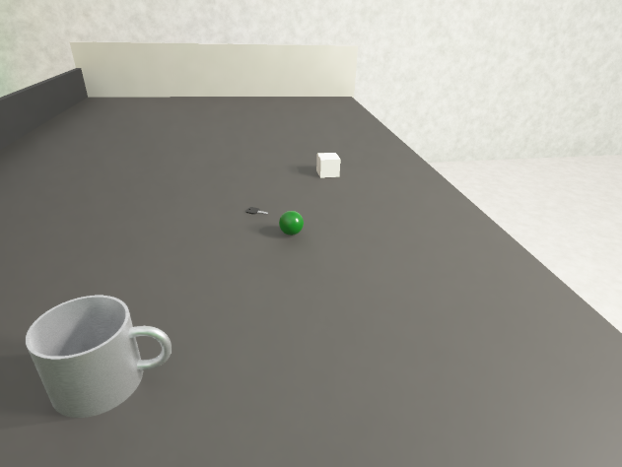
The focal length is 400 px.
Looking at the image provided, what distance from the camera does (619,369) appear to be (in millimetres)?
462

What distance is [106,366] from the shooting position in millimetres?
378

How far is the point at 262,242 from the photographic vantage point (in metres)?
0.686

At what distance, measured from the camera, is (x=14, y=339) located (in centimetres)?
47.8

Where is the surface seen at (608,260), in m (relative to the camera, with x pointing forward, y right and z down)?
(2.329, 1.711, 0.155)

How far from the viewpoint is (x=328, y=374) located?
1.459ft

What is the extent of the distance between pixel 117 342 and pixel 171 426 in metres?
0.095

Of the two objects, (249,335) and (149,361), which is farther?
(249,335)

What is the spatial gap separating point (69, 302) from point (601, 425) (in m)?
0.550

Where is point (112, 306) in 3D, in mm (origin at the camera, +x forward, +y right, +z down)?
(430, -211, 78)

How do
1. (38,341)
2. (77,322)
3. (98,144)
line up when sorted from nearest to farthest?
(38,341), (77,322), (98,144)

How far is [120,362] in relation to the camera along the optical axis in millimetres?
391

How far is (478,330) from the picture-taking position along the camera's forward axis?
0.513m

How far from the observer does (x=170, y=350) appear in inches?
16.40

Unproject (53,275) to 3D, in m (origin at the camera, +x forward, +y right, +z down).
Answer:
(0.590, -0.376, 0.061)

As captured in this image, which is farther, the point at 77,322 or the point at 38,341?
the point at 77,322

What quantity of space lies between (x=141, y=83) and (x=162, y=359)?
5.106ft

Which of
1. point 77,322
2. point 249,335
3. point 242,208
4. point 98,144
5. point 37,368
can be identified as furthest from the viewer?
point 98,144

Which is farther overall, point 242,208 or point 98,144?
point 98,144

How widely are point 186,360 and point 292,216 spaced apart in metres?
0.307

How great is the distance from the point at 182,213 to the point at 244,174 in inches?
8.87

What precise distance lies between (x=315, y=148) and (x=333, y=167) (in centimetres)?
22.6

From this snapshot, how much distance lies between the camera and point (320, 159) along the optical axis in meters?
0.930
